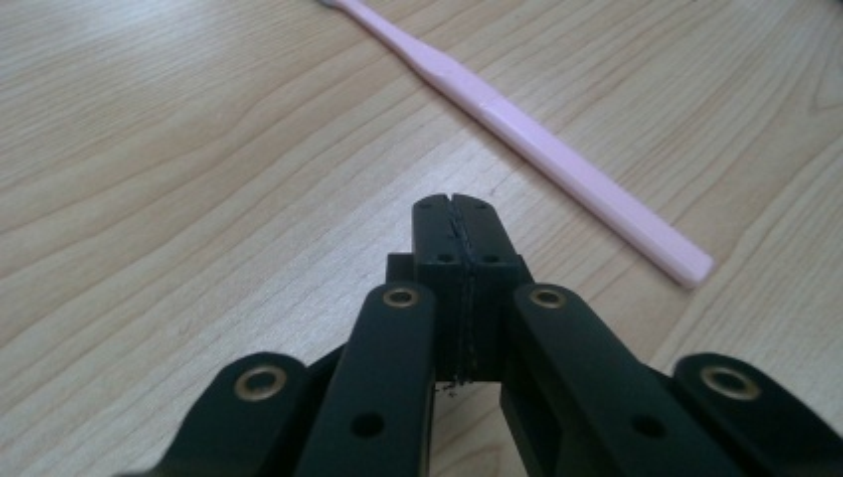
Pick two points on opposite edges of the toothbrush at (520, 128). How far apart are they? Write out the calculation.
True size ~ 1.2 cm
Endpoints: (508, 144), (529, 117)
Size in pixels = sqrt((529 - 508)**2 + (144 - 117)**2) = 34 px
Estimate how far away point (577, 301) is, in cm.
7.5
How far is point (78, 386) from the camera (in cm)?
10.6
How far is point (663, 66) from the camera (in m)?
0.172
